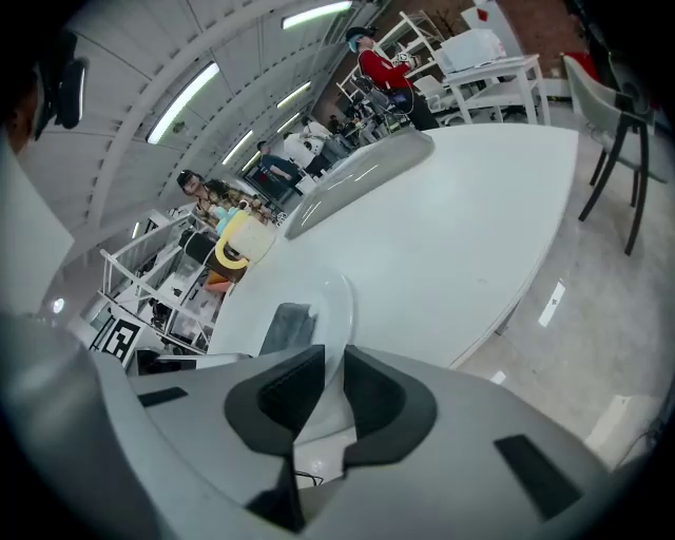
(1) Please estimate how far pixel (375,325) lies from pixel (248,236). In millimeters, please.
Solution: 439
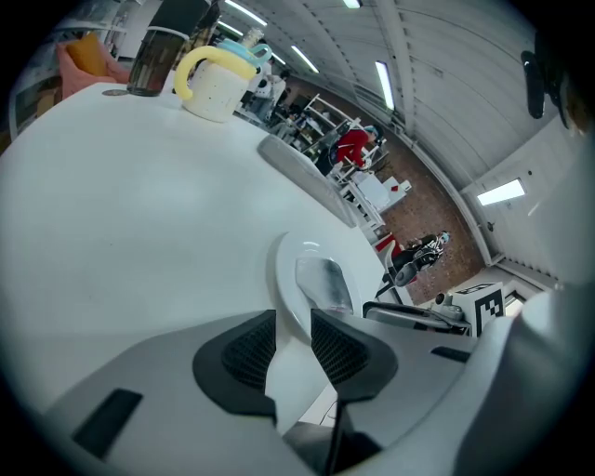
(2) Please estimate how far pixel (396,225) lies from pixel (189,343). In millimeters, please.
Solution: 4131
